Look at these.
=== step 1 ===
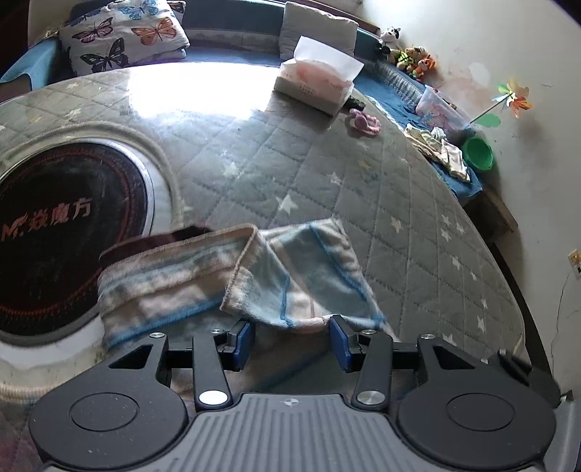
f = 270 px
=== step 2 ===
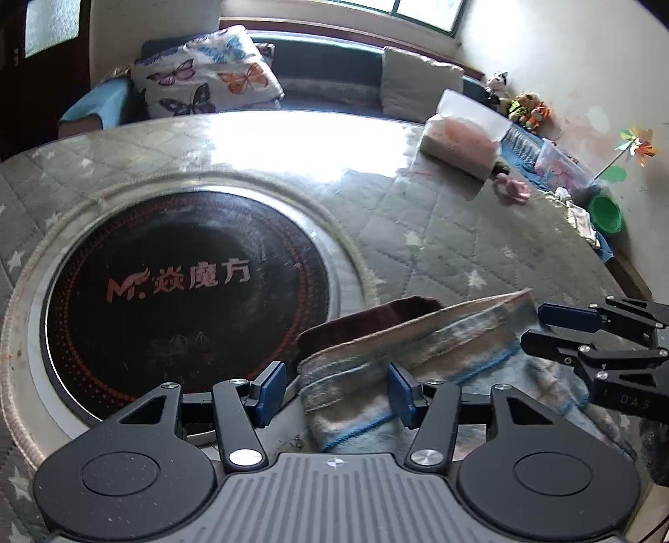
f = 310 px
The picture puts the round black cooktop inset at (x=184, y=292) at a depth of eight inches.
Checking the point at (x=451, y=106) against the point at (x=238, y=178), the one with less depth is the point at (x=238, y=178).
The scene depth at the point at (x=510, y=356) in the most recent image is eight inches.
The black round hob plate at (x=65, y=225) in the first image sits seven inches from the camera.
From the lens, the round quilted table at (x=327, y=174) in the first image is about thirteen inches away.
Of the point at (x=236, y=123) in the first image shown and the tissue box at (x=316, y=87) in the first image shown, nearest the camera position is the point at (x=236, y=123) in the first image shown.
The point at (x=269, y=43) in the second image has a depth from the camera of forty-eight inches.
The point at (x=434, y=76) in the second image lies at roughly sixty inches from the camera.
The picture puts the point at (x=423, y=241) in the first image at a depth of thirteen inches.
